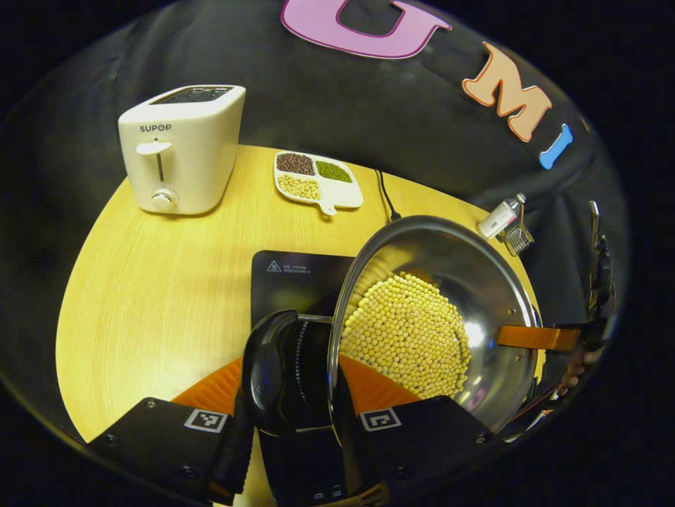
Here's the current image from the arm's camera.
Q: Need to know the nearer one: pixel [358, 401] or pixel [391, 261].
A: pixel [358, 401]
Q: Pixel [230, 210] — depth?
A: 26.4 centimetres
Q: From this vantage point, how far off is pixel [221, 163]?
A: 21.9 centimetres
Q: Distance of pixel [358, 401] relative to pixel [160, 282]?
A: 21.7 centimetres
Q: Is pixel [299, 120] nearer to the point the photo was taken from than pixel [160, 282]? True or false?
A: false
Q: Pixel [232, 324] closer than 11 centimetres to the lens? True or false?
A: false
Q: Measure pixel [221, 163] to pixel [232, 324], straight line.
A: 20.5 centimetres
